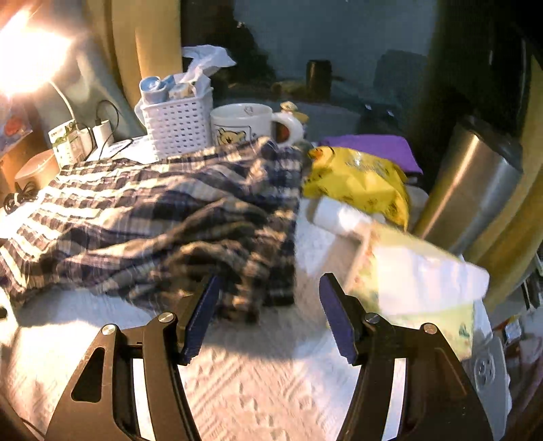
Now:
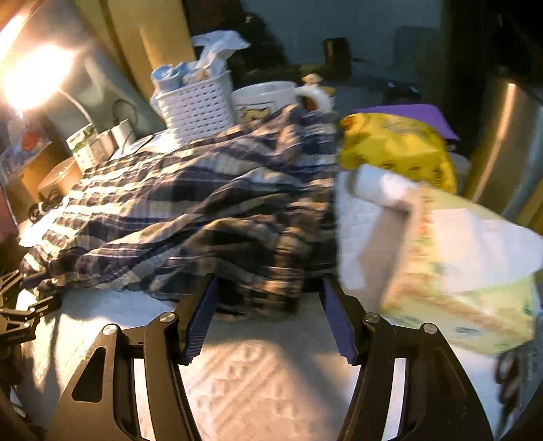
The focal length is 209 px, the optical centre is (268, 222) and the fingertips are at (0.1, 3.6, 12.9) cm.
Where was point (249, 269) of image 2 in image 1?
[217, 286]
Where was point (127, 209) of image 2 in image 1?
[110, 222]
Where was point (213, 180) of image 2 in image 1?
[189, 203]
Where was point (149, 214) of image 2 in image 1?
[130, 229]
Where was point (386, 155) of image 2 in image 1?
[346, 190]
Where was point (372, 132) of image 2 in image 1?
[336, 168]
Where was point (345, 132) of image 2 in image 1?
[312, 162]
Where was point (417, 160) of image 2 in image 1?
[374, 195]
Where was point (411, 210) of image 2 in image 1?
[362, 241]
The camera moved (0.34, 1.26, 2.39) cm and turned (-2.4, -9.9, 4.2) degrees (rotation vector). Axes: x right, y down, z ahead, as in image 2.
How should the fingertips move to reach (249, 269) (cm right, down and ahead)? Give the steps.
Same point in image 1: (217, 286)
Lens distortion: too large to triangulate
Estimated depth ≈ 11.8 cm
Right of the camera = (x - centre x) × depth / focal length = (249 - 268) × 11.8 / 209 = -1.1 cm
Down from the camera = (y - centre y) × depth / focal length = (269 - 222) × 11.8 / 209 = 2.7 cm
From the fingertips = (right, down, depth) - fingertips = (-1.1, 2.7, 11.8) - (0.1, 3.6, 12.9) = (-1.2, -0.9, -1.1) cm
Would the fingertips close on that exact spot? maybe
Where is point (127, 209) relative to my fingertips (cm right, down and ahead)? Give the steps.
Same point in image 1: (110, 222)
Lens distortion: too large to triangulate
Estimated depth ≈ 13.8 cm
Right of the camera ≈ -11.2 cm
Down from the camera ≈ -1.0 cm
From the fingertips = (right, down, depth) - fingertips = (-11.2, -1.0, 13.8) - (0.1, 3.6, 12.9) = (-11.3, -4.6, 0.9) cm
Would the fingertips close on that exact spot? no
